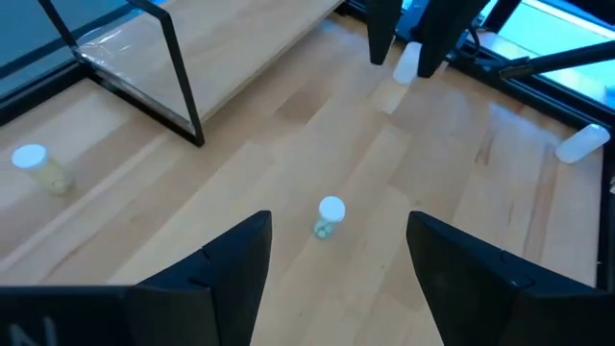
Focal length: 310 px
1. Should I tell a person facing the camera to turn to their right from the small whitish bottle at column 332, row 208 to find the white cap at column 31, row 158?
Yes.
2. If the white cap at column 31, row 158 is towed to the left on screen, is it being pulled toward the small whitish bottle at column 332, row 208?
No.
